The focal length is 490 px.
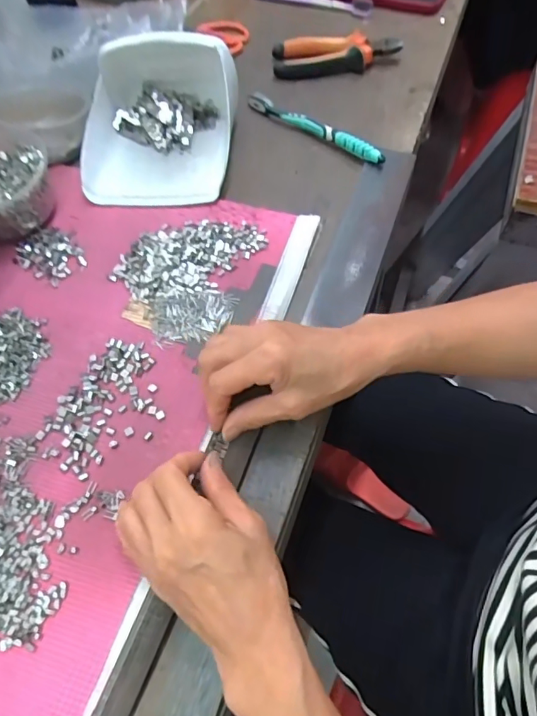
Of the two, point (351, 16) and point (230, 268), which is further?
point (351, 16)

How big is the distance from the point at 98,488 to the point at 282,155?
1.302ft

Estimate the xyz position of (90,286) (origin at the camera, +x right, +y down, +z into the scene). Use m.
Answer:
(-0.167, -0.067, 0.458)

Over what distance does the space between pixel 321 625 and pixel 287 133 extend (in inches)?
21.73

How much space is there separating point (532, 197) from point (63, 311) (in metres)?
0.498

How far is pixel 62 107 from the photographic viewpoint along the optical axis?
554mm

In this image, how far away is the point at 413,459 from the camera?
1.880 ft

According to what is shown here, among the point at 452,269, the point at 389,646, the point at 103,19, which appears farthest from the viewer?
the point at 452,269

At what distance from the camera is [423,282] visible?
1.190 meters

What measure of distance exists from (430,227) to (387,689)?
789 millimetres

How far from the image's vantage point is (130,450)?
0.378m

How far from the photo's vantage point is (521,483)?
51.6cm

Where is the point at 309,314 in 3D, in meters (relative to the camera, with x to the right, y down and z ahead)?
(0.037, -0.039, 0.439)

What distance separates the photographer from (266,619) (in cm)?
27.5

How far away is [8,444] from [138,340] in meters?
0.130

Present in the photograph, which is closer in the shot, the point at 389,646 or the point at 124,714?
the point at 124,714

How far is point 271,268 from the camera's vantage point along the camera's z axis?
0.452m

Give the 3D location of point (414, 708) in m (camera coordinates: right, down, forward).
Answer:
(0.137, 0.330, 0.460)

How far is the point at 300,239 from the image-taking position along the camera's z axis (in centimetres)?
46.2

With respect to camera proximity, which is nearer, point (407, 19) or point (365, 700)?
point (365, 700)

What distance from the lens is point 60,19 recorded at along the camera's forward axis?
667mm

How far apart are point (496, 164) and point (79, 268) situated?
0.686 metres

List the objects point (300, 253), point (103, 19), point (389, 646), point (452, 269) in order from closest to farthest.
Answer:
point (300, 253)
point (389, 646)
point (103, 19)
point (452, 269)
